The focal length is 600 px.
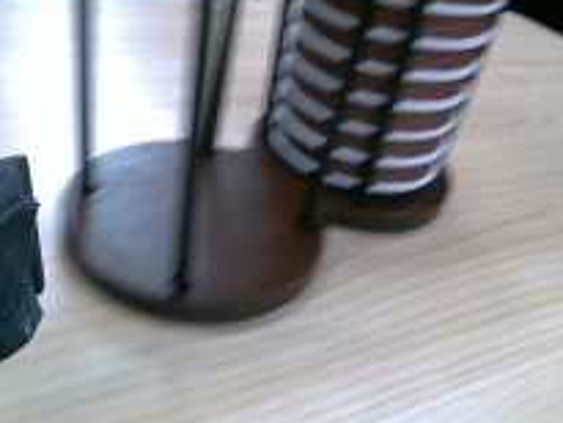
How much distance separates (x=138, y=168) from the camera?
0.262m

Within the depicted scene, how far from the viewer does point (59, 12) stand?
1.392ft

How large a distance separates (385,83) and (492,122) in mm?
207

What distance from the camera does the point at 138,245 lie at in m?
0.223

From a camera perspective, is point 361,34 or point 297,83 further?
point 297,83

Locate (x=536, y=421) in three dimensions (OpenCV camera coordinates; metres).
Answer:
(0.086, 0.071, 0.208)

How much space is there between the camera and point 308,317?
22.7cm

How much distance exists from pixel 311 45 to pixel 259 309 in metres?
0.112

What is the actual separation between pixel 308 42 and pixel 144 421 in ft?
0.527

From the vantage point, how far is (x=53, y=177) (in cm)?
26.4

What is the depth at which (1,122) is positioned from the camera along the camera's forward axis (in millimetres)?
291

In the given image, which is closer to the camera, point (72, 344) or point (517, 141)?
point (72, 344)

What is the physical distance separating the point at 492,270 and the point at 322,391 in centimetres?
11.5

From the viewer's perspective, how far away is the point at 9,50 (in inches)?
14.11

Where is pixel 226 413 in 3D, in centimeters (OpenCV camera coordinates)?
(-1.7, 6.1, 18.7)

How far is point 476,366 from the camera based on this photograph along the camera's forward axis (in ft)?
0.733

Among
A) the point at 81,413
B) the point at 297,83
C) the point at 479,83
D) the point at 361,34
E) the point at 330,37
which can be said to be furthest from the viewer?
the point at 479,83

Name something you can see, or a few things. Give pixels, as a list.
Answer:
- rack (199, 237)
